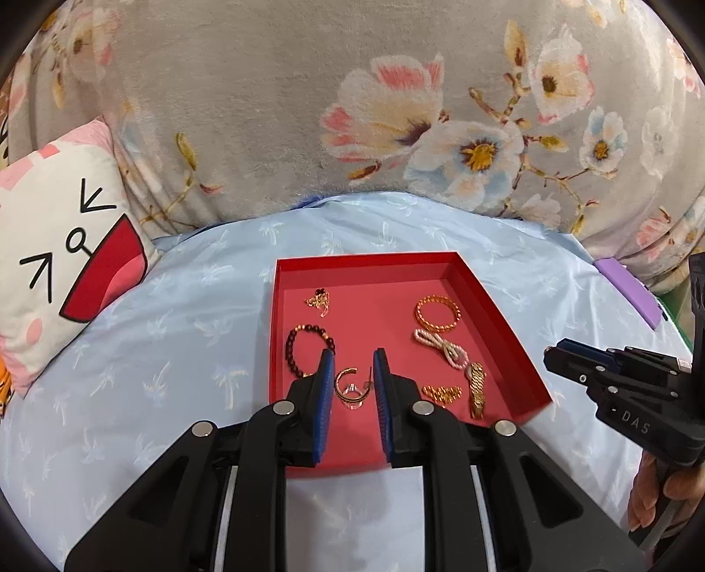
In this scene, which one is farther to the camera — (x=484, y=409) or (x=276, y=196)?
(x=276, y=196)

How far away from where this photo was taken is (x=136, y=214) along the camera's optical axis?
395 millimetres

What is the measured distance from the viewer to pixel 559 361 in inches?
5.63

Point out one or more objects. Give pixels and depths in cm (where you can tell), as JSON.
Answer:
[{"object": "twisted gold bangle", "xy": [437, 313]}, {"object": "grey floral plush blanket", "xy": [264, 110], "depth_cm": 30.9}, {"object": "bow", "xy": [440, 347], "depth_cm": 27.9}, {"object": "dark beaded bracelet", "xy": [303, 351]}, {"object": "shallow red cardboard tray", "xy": [382, 312], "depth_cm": 32.7}, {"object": "white cartoon-face cushion", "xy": [61, 251]}]

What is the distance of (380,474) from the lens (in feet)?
0.598

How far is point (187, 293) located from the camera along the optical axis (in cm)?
31.4

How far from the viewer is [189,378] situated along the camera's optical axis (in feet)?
0.772

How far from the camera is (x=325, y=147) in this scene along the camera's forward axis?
1.212 feet

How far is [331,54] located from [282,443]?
0.392 m

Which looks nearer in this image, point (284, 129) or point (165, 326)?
point (165, 326)

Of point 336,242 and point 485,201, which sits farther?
point 485,201

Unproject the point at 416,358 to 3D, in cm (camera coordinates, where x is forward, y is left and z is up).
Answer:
(27.8, -6.8, -7.8)

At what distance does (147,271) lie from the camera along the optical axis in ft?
1.136

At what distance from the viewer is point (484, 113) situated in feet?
1.044

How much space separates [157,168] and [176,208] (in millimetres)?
86

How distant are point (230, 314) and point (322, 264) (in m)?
0.130

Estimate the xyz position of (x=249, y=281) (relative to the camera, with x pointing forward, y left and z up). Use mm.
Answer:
(347, 139, 5)

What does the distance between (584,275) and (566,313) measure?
0.174 m
